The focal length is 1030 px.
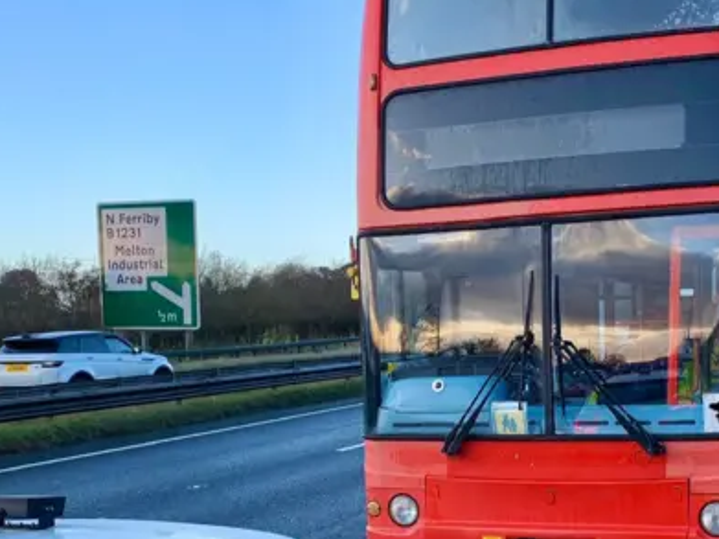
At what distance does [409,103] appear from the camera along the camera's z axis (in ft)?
21.0

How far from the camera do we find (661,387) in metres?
5.65

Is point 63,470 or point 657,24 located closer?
point 657,24

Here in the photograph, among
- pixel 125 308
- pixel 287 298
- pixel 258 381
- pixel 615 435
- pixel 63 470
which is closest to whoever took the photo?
pixel 615 435

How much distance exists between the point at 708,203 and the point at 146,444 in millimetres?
12138

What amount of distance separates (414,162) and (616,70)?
4.37 feet

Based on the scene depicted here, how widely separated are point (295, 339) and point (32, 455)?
2869 centimetres

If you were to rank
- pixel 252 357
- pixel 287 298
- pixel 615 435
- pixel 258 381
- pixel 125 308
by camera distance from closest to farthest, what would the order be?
pixel 615 435 < pixel 125 308 < pixel 258 381 < pixel 252 357 < pixel 287 298

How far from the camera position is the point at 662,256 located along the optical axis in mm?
5719

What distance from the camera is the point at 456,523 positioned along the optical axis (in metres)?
5.98

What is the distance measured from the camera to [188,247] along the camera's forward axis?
61.1ft

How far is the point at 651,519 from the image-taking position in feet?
18.3

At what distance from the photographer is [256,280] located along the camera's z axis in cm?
4407

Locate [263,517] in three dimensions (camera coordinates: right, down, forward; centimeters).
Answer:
(-88, 230, 963)

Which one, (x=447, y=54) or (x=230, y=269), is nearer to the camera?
(x=447, y=54)

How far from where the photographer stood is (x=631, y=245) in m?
5.79

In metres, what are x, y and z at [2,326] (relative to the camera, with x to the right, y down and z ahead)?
(-10.45, 1.68, 31.11)

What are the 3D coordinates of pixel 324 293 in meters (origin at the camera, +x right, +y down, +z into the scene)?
(-1.53, 1.06, 45.74)

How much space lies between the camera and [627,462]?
220 inches

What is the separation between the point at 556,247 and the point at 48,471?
936 centimetres

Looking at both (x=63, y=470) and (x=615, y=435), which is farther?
(x=63, y=470)

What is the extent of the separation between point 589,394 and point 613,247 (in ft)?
2.79

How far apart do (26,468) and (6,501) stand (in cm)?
1199
